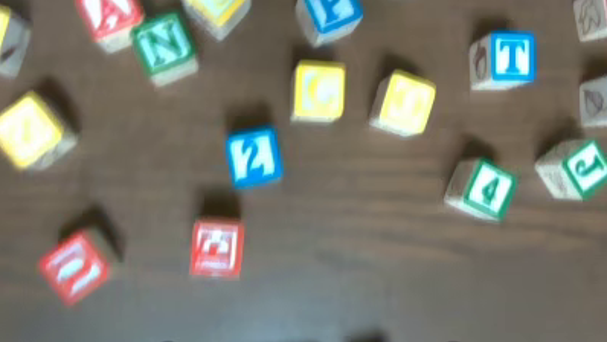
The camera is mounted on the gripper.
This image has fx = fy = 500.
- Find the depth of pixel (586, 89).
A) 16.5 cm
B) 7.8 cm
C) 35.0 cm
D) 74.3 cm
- C)
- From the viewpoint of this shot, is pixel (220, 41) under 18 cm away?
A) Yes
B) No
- B)
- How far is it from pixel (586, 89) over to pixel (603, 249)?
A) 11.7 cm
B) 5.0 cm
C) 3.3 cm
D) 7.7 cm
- A)
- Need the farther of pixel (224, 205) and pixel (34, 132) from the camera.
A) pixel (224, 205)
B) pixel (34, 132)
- A)
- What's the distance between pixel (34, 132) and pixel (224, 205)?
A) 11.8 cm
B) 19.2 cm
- A)
